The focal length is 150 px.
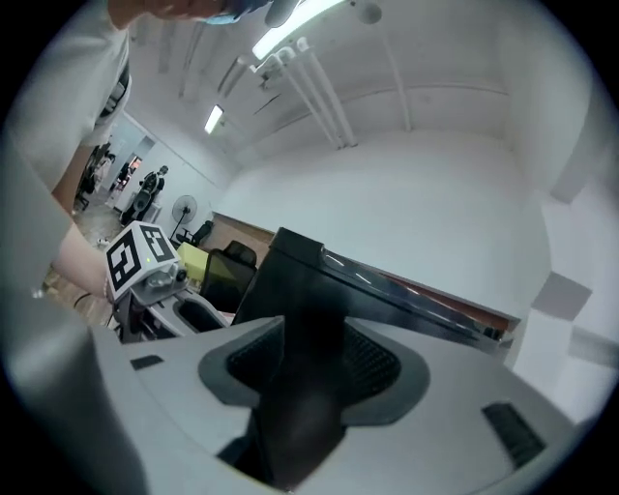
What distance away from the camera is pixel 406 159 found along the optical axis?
43.21 inches

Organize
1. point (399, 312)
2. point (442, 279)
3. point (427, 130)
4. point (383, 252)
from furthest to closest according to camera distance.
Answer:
point (427, 130), point (383, 252), point (442, 279), point (399, 312)

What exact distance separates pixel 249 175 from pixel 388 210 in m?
3.509

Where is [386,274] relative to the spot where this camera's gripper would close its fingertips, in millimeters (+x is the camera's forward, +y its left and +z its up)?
(752, -469, -120)

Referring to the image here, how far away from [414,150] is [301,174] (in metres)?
1.389

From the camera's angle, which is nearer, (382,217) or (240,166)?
(382,217)

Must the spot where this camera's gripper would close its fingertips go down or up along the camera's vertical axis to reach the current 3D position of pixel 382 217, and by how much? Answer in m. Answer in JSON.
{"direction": "up", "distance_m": 0.272}

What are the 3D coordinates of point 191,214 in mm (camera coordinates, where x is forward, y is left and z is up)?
(3366, 3442, 919)

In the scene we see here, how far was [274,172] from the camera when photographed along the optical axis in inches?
96.15

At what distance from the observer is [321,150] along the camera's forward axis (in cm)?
192.5

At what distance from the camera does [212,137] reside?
10.974 feet

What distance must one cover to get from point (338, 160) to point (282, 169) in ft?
3.640

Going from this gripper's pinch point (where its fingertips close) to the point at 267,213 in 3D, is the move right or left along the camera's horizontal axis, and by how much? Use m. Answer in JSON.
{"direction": "left", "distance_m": 0.609}

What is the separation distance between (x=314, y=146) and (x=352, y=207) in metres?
1.632

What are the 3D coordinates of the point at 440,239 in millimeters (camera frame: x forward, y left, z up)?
(729, -780, 45)

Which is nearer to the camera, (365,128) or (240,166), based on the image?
(365,128)

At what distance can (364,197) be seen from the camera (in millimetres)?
1169

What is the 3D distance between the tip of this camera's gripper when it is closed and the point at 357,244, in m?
0.978

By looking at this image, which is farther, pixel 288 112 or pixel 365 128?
pixel 288 112

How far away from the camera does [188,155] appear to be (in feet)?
9.710

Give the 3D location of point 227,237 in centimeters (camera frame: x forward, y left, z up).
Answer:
(261.3, 166.6, 18.2)

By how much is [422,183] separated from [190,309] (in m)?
1.411

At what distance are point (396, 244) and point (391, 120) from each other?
1.606 m

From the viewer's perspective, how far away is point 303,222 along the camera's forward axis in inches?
56.09

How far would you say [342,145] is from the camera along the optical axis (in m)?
1.678

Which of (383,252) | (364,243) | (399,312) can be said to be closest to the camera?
(399,312)

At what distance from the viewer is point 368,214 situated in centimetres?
108.2
